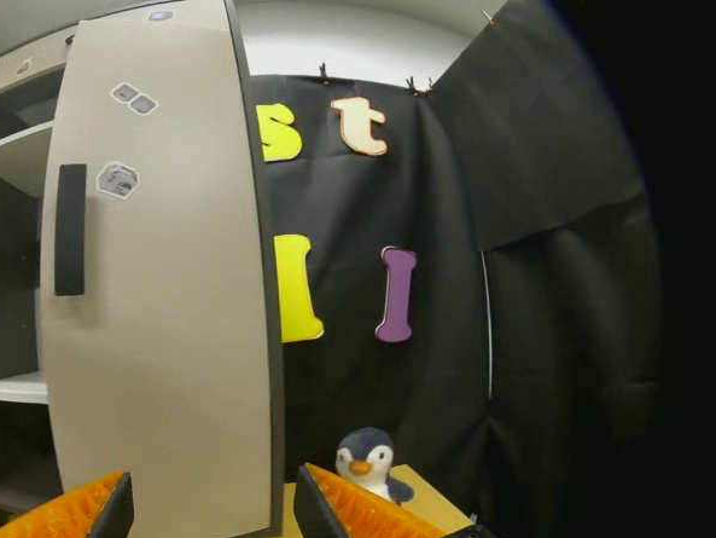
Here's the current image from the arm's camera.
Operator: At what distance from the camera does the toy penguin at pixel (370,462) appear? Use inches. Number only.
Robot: 18.0
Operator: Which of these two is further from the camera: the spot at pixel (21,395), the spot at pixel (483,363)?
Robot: spot at pixel (483,363)
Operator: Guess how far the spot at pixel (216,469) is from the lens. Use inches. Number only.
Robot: 11.3
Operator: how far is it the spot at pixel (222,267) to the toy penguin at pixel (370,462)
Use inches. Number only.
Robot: 14.4
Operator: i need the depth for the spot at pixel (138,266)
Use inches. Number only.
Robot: 11.5
